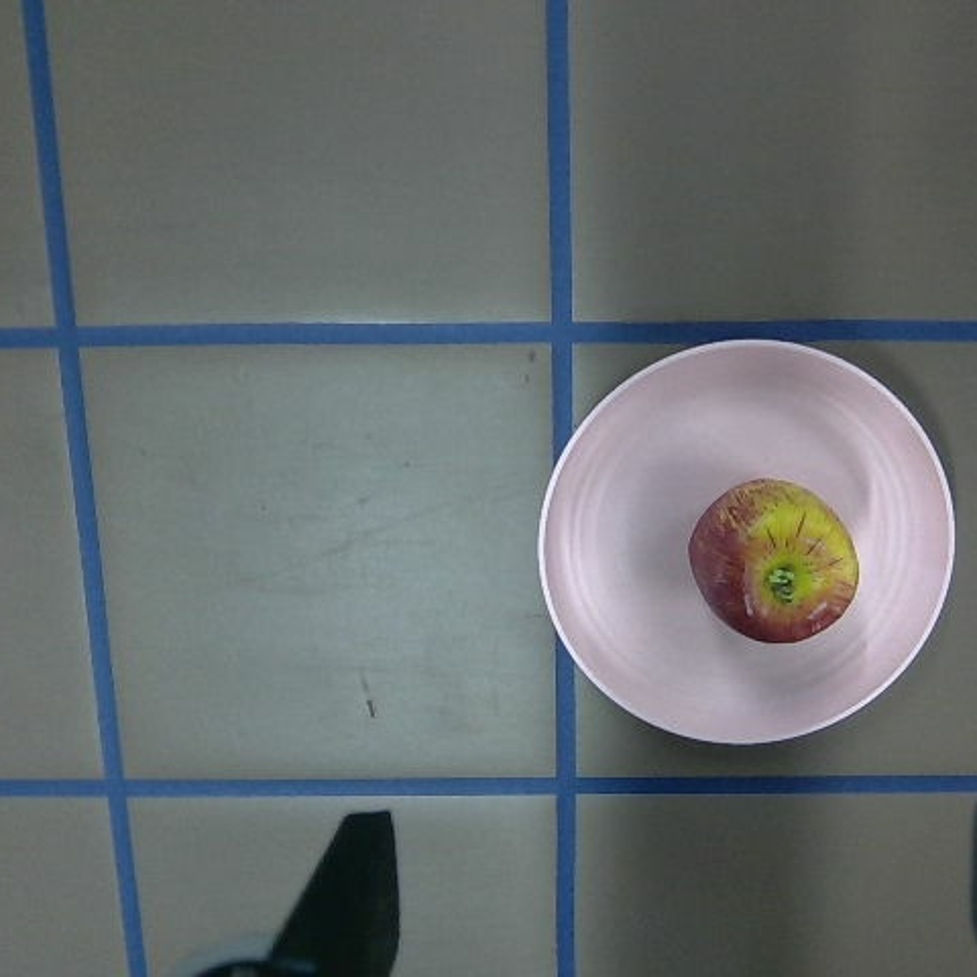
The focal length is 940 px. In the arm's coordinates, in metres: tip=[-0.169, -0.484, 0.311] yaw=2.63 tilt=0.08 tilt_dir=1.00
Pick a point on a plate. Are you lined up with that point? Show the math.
Plate: pixel (723, 416)
Spot straight below the gripper: (632, 488)
Offset right in the image: about 0.045 m
Offset up in the image: about 0.036 m
Image right, in the arm's axes = (cos(yaw), sin(yaw)) = (cos(2.63), sin(2.63)) = (-0.872, 0.490)
Image up, in the arm's axes = (-sin(yaw), cos(yaw)) = (-0.490, -0.872)
Move = offset right * image right + offset up * image up = 0.045 * (-0.872, 0.490) + 0.036 * (-0.490, -0.872) = (-0.057, -0.009) m
Goal = tip + move = (-0.169, -0.484) + (-0.057, -0.009) = (-0.226, -0.493) m
Length of the move = sqrt((-0.057)^2 + (-0.009)^2) = 0.058 m
Lined up (within 0.02 m)? 0.058 >= 0.02, so no
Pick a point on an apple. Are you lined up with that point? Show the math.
Apple: pixel (772, 554)
Spot straight below the gripper: (632, 488)
Offset right in the image: about 0.059 m
Offset up in the image: about -0.016 m
Image right, in the arm's axes = (cos(yaw), sin(yaw)) = (cos(2.63), sin(2.63)) = (-0.872, 0.490)
Image up, in the arm's axes = (-sin(yaw), cos(yaw)) = (-0.490, -0.872)
Move = offset right * image right + offset up * image up = 0.059 * (-0.872, 0.490) + (-0.016) * (-0.490, -0.872) = (-0.044, 0.043) m
Goal = tip + move = (-0.169, -0.484) + (-0.044, 0.043) = (-0.213, -0.441) m
Length of the move = sqrt((-0.044)^2 + 0.043^2) = 0.062 m
Lined up (within 0.02 m)? 0.062 >= 0.02, so no
